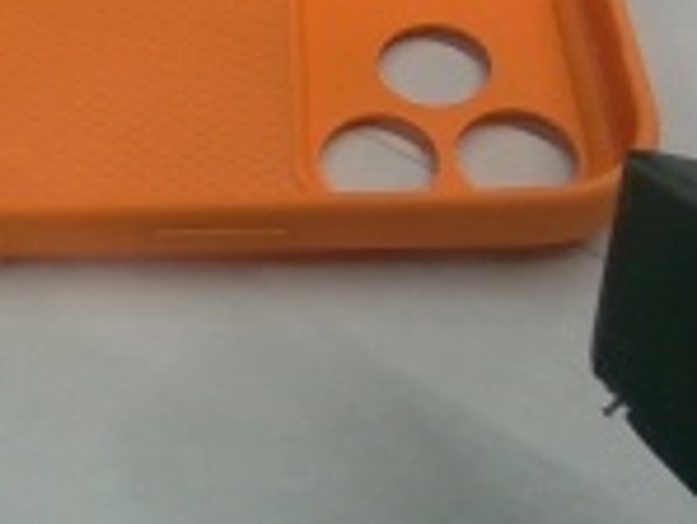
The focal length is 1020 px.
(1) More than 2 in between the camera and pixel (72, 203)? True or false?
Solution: true
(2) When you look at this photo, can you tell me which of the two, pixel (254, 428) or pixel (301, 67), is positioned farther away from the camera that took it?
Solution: pixel (301, 67)
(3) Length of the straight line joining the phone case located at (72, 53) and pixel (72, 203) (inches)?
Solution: 1.4 in
